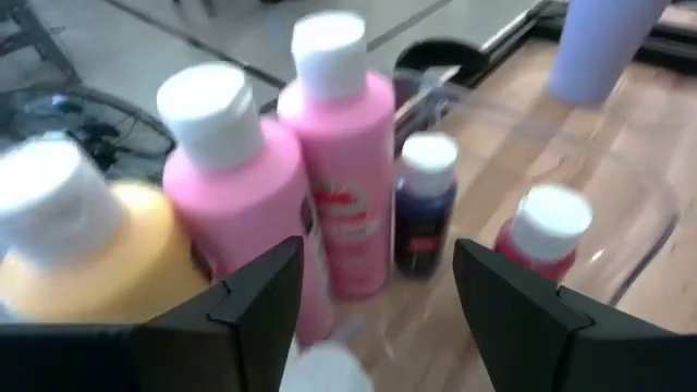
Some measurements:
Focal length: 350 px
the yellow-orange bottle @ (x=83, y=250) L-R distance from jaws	left 80 mm
